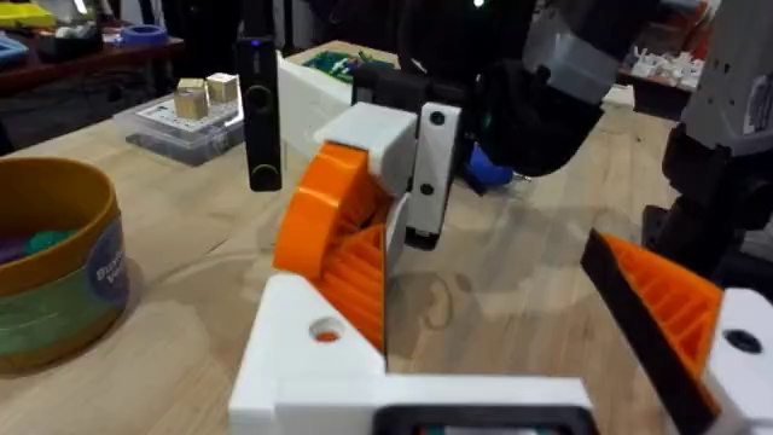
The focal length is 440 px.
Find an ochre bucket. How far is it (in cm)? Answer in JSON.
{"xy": [54, 278], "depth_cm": 26.0}
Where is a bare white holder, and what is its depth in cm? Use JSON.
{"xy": [317, 364], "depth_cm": 7.6}
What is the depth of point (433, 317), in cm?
36.7
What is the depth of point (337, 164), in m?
0.165
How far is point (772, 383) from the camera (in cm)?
7.8
